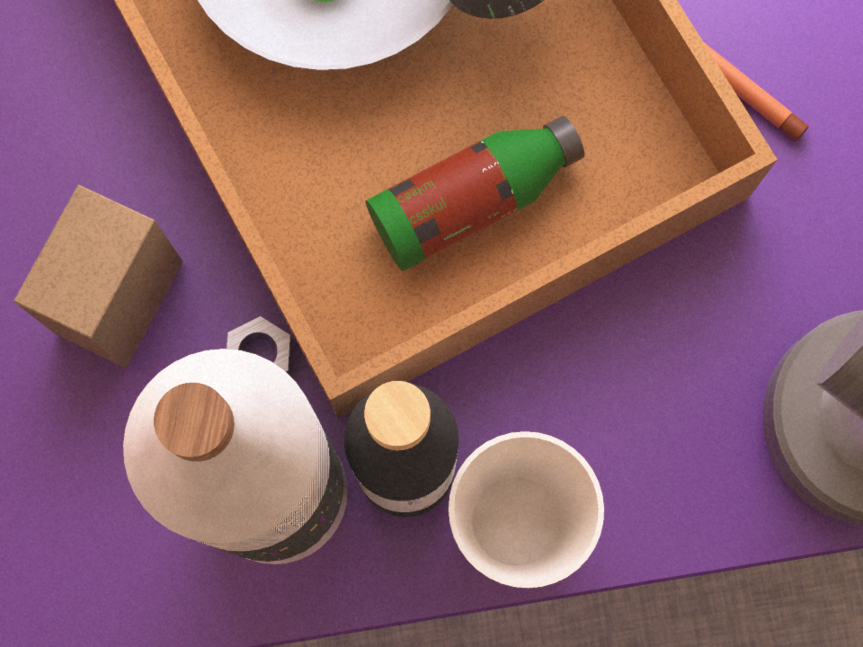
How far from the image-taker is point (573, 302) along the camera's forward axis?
880 millimetres

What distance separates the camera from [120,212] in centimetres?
79.4

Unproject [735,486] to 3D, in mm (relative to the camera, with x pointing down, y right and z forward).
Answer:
(101, 188, 856)

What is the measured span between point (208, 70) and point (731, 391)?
1.301 feet

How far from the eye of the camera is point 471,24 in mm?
917

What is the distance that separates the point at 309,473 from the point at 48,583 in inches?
11.72

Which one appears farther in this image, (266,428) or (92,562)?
(92,562)

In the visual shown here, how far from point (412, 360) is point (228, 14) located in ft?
0.856

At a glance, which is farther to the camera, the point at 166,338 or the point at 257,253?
the point at 166,338

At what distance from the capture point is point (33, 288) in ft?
2.572

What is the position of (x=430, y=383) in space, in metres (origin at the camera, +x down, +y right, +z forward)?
(0.037, -0.001, 0.869)

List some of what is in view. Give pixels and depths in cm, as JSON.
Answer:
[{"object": "box", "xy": [101, 276], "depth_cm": 78.6}]

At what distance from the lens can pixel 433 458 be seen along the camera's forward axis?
0.696m

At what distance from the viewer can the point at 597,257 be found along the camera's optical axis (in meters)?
0.812

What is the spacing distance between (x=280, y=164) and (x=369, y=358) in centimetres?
14.1

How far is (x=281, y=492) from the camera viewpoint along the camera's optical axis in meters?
0.611

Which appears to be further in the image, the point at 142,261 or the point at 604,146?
the point at 604,146

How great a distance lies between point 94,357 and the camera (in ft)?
2.862
